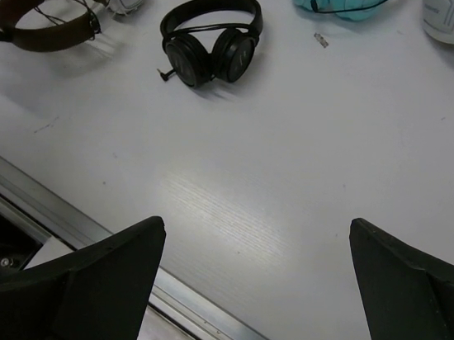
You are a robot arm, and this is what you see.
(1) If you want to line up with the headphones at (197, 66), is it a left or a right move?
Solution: Left.
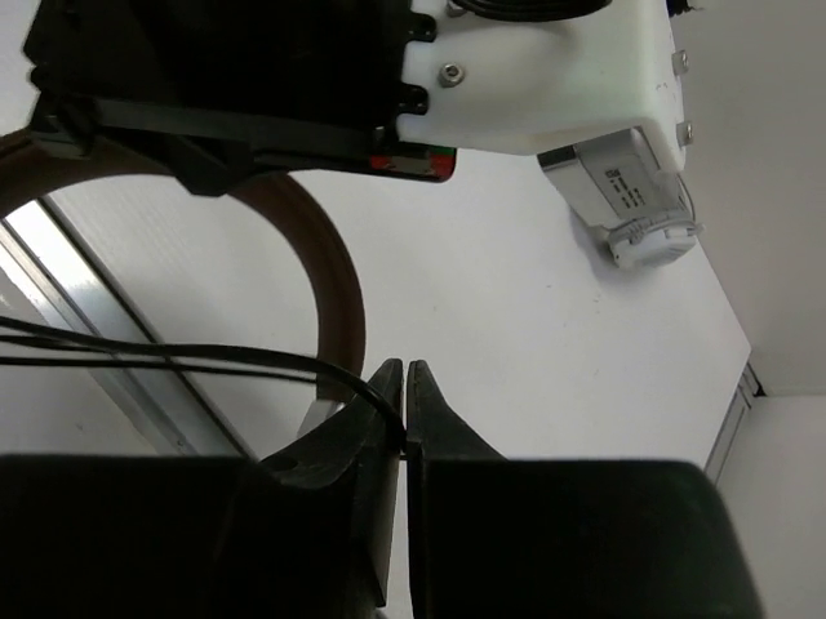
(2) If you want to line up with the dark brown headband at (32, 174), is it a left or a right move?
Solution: Left.
